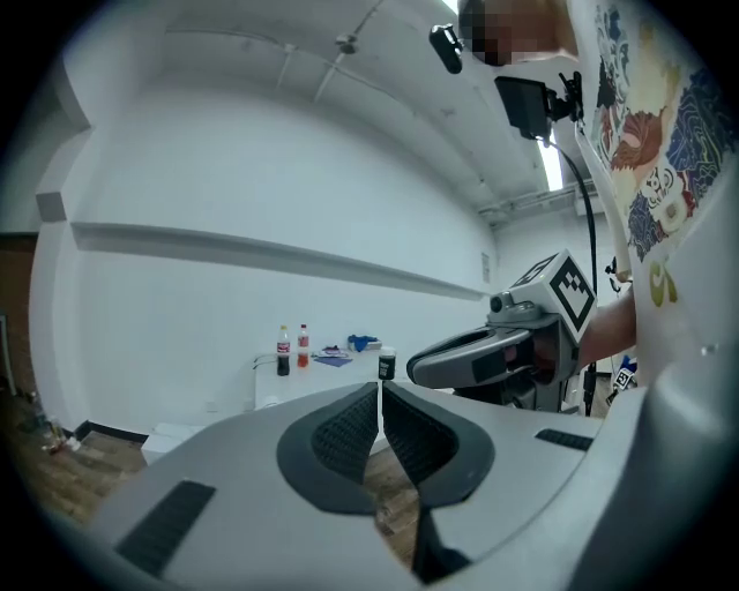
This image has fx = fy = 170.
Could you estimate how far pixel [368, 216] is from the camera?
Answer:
roughly 143.1 centimeters
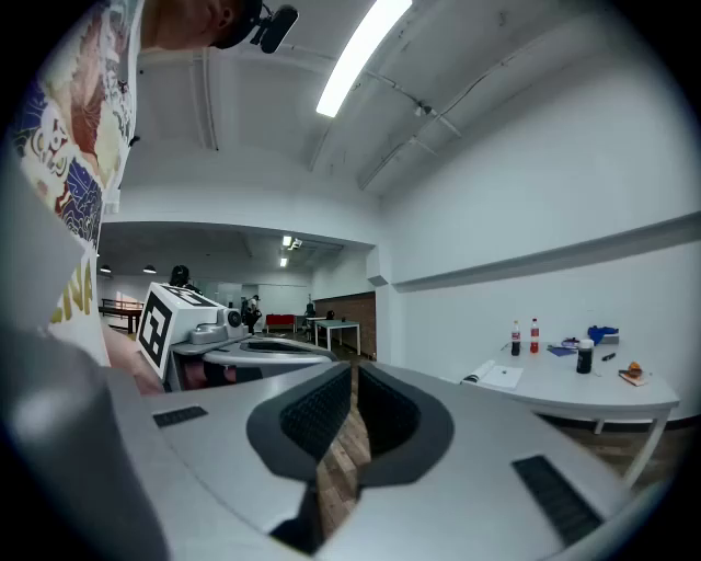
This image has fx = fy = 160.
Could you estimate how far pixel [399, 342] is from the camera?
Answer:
roughly 249.2 centimeters
